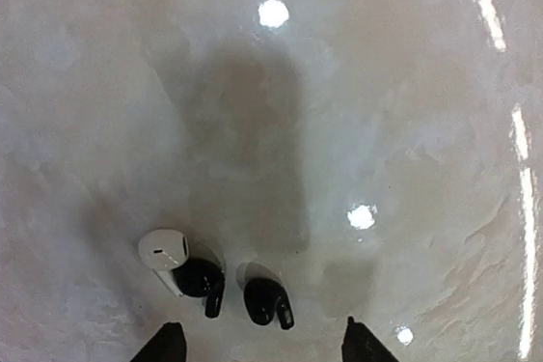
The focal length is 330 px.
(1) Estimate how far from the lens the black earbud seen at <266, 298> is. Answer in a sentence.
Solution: Relative to the camera, the black earbud seen at <266, 298> sits at a depth of 118 mm.
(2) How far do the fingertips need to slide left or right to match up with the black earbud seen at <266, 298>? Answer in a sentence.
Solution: For the fingers to line up with the black earbud seen at <266, 298>, the hand should shift 1 mm right.
